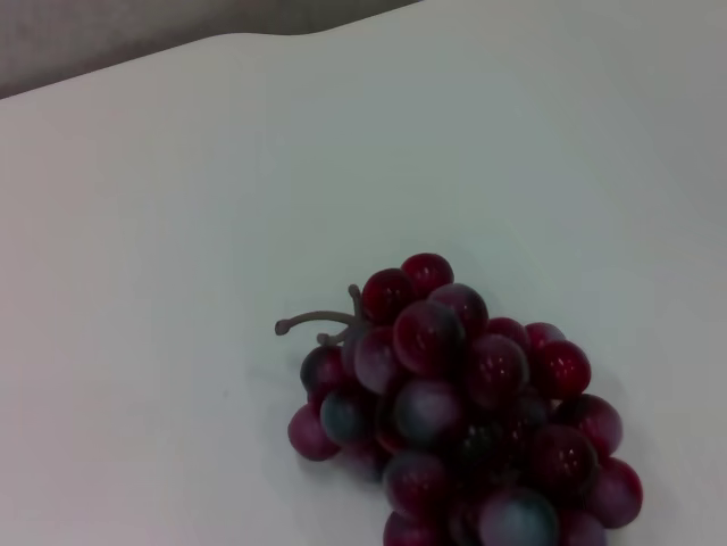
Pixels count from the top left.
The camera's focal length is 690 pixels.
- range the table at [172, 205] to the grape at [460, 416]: 0.169 metres.
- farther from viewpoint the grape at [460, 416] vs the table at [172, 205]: The table.
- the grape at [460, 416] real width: 0.019 metres.
